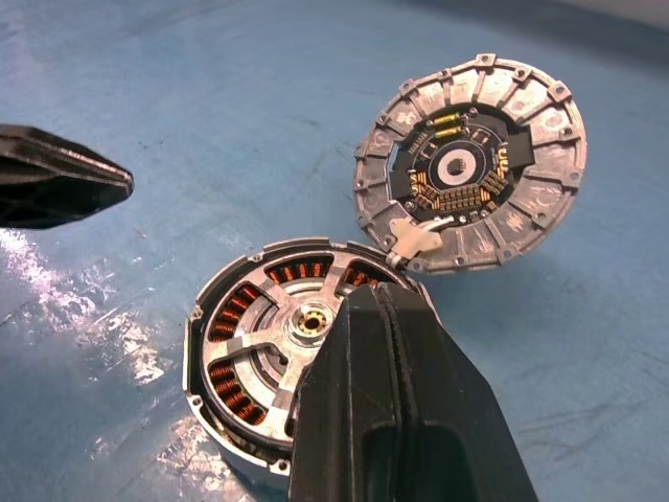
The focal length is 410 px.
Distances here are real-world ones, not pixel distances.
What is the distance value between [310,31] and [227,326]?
0.362 metres

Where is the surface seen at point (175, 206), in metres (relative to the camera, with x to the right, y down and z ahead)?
(-0.091, -0.027, 0.241)

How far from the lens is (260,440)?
0.128 metres

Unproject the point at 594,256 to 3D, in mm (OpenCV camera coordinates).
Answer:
(144, 3, 224)

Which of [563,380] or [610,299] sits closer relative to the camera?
[563,380]

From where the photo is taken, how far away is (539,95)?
161 millimetres

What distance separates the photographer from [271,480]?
0.136 metres

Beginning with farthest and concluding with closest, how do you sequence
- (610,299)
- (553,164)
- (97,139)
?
1. (97,139)
2. (610,299)
3. (553,164)

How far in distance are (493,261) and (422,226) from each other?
3.2 cm

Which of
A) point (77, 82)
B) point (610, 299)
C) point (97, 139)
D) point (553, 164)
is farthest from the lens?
point (77, 82)

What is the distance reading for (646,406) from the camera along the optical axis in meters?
0.171

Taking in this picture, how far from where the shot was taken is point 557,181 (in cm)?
15.2

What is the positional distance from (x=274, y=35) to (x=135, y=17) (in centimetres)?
15.3

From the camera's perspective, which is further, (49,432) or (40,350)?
(40,350)

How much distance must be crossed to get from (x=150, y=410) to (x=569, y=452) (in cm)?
16.4

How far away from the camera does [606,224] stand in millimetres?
242

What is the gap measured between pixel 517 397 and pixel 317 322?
0.296ft

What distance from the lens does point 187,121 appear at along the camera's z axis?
0.300 m

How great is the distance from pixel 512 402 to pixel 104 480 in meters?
0.159

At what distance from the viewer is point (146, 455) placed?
152mm

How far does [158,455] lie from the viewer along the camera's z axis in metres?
0.152

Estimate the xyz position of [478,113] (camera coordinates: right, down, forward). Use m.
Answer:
(0.063, -0.059, 0.176)

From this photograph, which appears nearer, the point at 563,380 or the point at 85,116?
the point at 563,380
